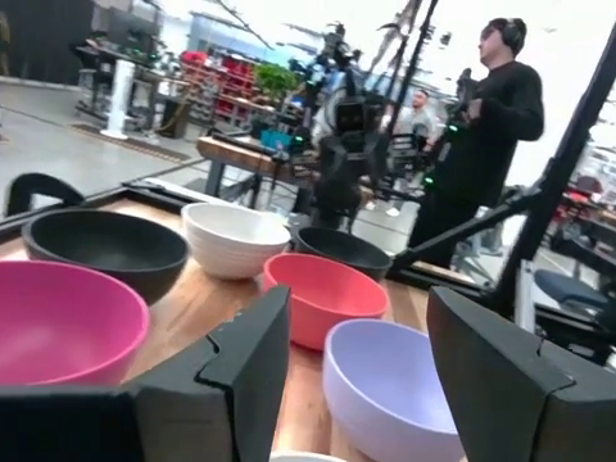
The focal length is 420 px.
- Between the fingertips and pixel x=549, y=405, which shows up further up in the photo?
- The fingertips are further up in the photo.
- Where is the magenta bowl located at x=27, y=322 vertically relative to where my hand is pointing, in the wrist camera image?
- Shift 11.2 centimetres down to line up.
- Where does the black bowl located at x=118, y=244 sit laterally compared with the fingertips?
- Maybe 25.6 centimetres to the left.
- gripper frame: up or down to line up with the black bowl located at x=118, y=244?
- In the tool frame, the vertical direction toward the black bowl located at x=118, y=244 is down.
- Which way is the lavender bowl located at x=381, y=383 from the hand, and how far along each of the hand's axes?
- Shift 4.0 centimetres to the right, 21.6 centimetres down and 23.1 centimetres forward.
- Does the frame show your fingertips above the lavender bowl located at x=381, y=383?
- Yes.
